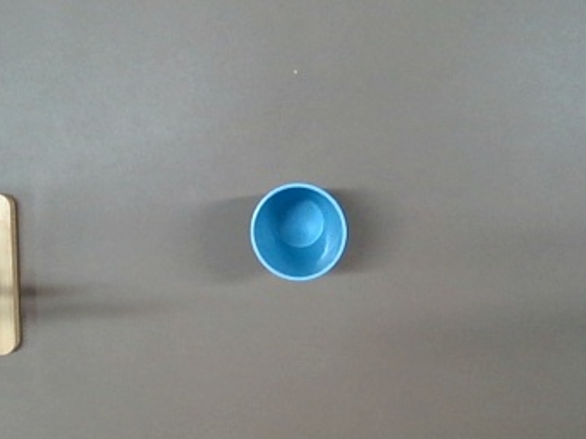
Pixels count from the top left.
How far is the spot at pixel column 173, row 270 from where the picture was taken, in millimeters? It's roughly 653 mm from the lens.
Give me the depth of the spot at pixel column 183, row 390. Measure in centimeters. Estimated at 66.1 cm.
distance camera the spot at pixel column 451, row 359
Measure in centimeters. Estimated at 65.6 cm.
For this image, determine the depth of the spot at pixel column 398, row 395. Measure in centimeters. It's 65.9 cm away.
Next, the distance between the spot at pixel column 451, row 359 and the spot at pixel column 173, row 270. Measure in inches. Just about 11.5 in.
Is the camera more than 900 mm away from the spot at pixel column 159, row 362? No.
